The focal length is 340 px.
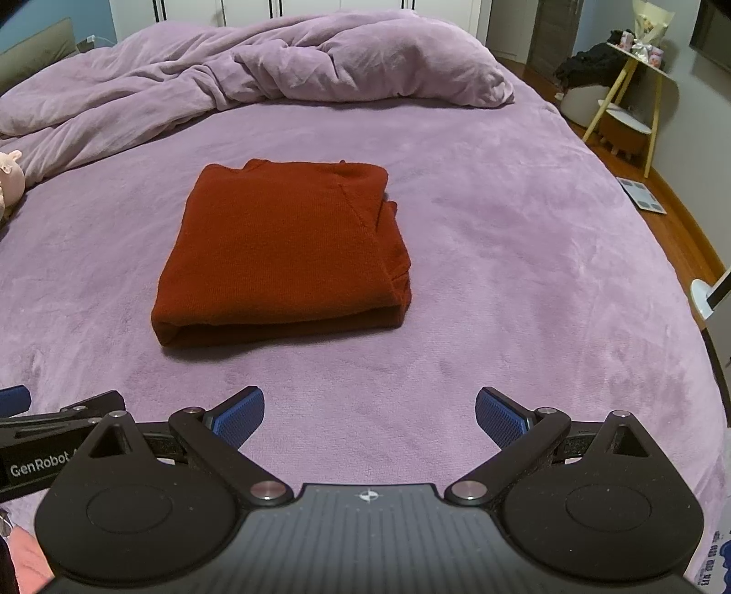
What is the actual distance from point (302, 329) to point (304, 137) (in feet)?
1.21

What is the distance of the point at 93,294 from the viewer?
30.9 centimetres

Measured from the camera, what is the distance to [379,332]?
0.28m

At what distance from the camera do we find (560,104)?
1892mm

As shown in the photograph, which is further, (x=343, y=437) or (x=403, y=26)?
(x=403, y=26)

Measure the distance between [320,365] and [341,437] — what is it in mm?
60

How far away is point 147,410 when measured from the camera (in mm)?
231

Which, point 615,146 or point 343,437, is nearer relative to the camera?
point 343,437

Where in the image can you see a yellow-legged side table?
(655,122)

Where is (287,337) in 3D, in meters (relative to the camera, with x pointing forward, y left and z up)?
(0.274, 0.066, -0.024)

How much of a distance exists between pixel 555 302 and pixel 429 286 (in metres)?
0.12

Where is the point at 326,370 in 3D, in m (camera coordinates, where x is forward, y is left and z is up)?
(0.257, 0.032, -0.048)

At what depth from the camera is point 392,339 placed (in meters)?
0.27

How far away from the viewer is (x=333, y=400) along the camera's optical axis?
0.795ft

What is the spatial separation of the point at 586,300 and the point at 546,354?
0.09 meters

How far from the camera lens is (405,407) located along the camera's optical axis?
23.8 cm

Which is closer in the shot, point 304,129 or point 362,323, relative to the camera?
point 362,323

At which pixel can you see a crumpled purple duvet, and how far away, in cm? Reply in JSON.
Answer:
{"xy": [256, 77], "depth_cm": 56.4}

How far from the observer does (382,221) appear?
0.31 meters
